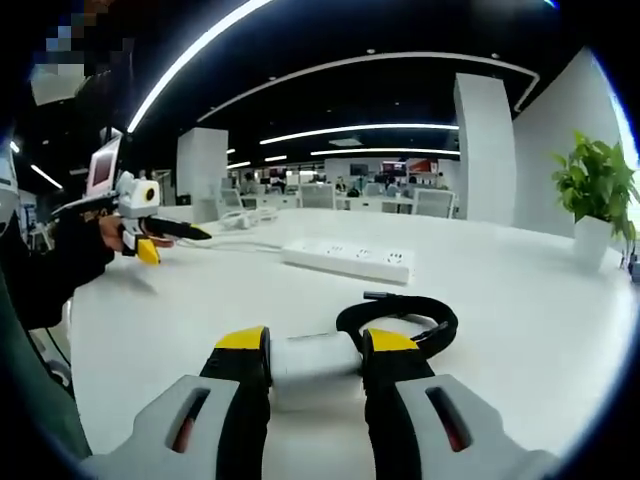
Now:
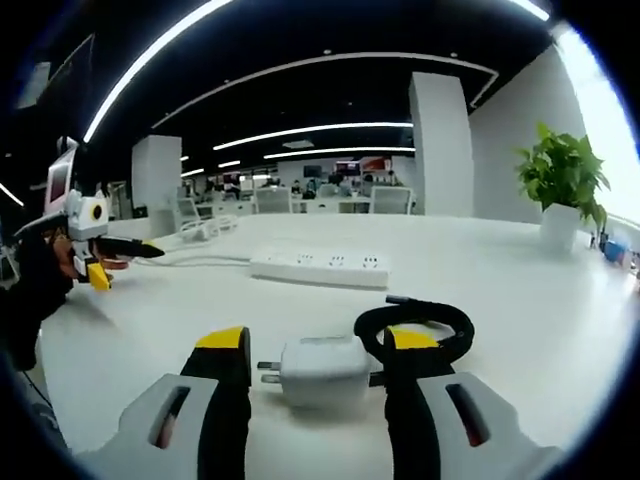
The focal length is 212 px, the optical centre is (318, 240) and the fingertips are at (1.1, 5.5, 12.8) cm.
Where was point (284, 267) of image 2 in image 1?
[313, 256]
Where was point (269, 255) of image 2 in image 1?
[303, 245]
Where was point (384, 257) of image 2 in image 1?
[409, 254]
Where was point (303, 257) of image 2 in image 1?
[333, 248]
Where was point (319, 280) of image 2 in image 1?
[345, 270]
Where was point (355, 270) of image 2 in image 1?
[379, 264]
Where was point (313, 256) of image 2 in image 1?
[342, 248]
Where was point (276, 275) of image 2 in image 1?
[305, 263]
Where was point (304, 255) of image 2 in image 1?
[334, 247]
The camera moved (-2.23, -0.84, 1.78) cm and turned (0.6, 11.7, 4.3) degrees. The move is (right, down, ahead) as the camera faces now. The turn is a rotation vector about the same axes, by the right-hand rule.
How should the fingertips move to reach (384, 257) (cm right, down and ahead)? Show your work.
Same point in image 1: (409, 254)
Lens distortion: too large to triangulate
Estimated depth ~ 28.8 cm
Right of the camera ~ 9.3 cm
Down from the camera ~ 2.4 cm
Offset = (right, down, depth) - fingertips = (9.3, 2.4, 28.8) - (1.1, 5.5, 12.8) = (8.2, -3.1, 16.0) cm
If I closed now, would that point be between the fingertips? no
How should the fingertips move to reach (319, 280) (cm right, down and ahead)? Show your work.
Same point in image 1: (345, 270)
Lens distortion: small
With the camera's turn undone = (345, 270) rotated by (-0.6, -11.7, -4.3) degrees = (304, 272)
Disparity in x = 304 - 319 = -15 px
Pixels from centre = 304 - 318 = -14 px
Depth = (focal length * move right - pixels from centre * move ahead) / disparity = (212 * (-2.23) - (-14) * 1.78) / (-15) = (-472.76 - (-24.92)) / (-15) = -447.84 / (-15) = 29.9 cm
Right of the camera = (x - centre x) * depth / focal length = (319 - 318) * 29.9 / 212 = 0.1 cm
Down from the camera = (y - centre y) * depth / focal length = (280 - 240) * 29.9 / 212 = 5.6 cm
Offset = (right, down, depth) - fingertips = (0.1, 5.6, 29.9) - (1.1, 5.5, 12.8) = (-1.0, 0.1, 17.1) cm
If I closed now, would that point be between the fingertips? no
